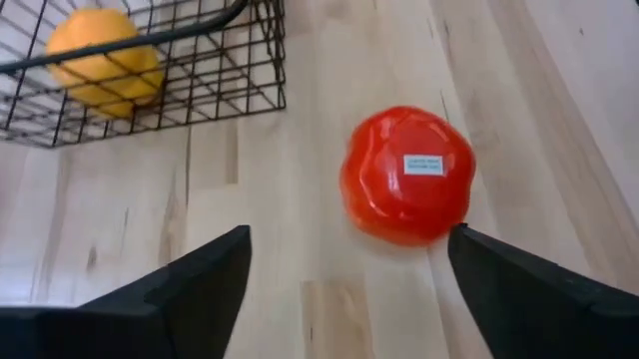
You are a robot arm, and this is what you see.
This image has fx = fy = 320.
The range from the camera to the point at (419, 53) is 0.262 m.
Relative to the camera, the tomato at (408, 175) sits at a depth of 0.165 m.
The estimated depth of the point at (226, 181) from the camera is 0.257 m.
